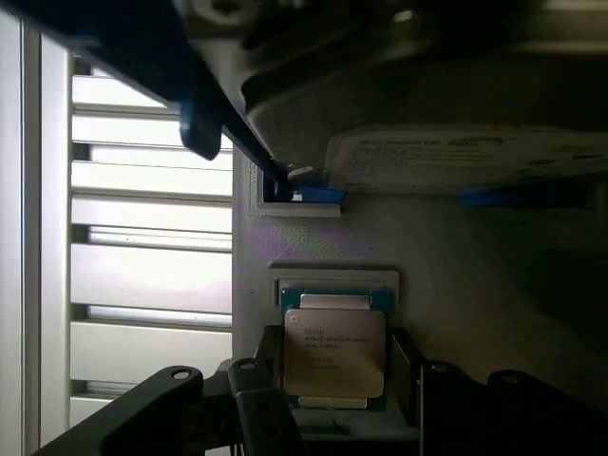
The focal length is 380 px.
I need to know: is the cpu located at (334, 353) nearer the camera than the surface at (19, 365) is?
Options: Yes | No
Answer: Yes
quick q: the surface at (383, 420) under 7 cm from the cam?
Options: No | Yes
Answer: No
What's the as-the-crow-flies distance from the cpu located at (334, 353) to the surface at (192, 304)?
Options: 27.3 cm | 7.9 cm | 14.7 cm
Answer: 7.9 cm
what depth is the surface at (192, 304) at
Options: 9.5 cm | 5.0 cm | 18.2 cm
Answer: 18.2 cm
